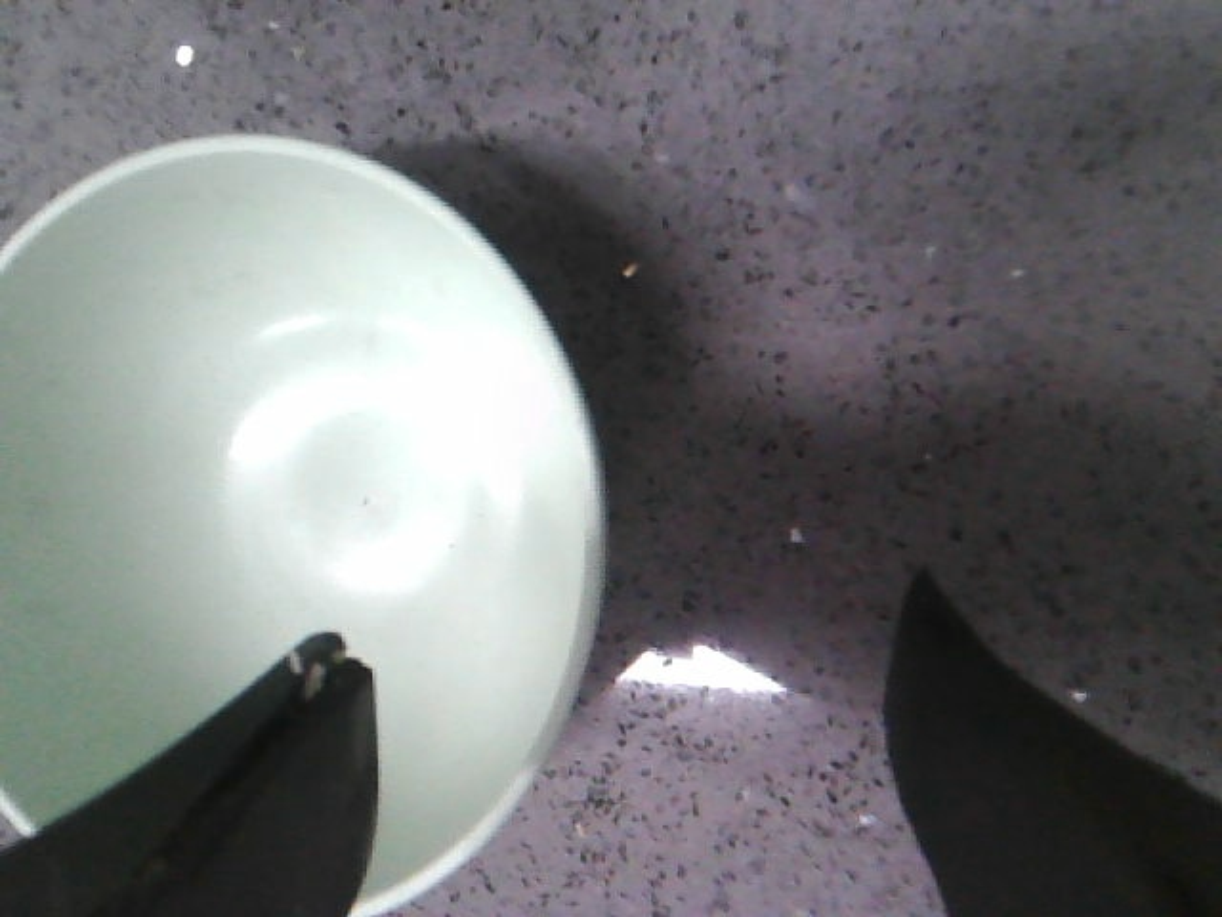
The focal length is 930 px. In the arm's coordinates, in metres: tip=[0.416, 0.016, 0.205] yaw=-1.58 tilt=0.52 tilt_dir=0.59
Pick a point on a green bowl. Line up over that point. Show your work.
Green bowl: pixel (266, 497)
Where the gripper would land: (732, 615)
Offset right in the picture ≈ -0.105 m
Offset up in the picture ≈ 0.026 m
Picture right, in the arm's axes = (cos(yaw), sin(yaw)) = (cos(-1.58), sin(-1.58)) = (-0.009, -1.000)
Picture up, in the arm's axes = (-sin(yaw), cos(yaw)) = (1.000, -0.009)
Move = offset right · picture right + offset up · picture up = -0.105 · (-0.009, -1.000) + 0.026 · (1.000, -0.009) = (0.027, 0.105) m
Goal = tip + move = (0.416, 0.016) + (0.027, 0.105) = (0.443, 0.121) m
Distance to move = √(0.027² + 0.105²) = 0.108 m
Lined up before moving (within 0.02 m)? 0.108 ≥ 0.02, so no
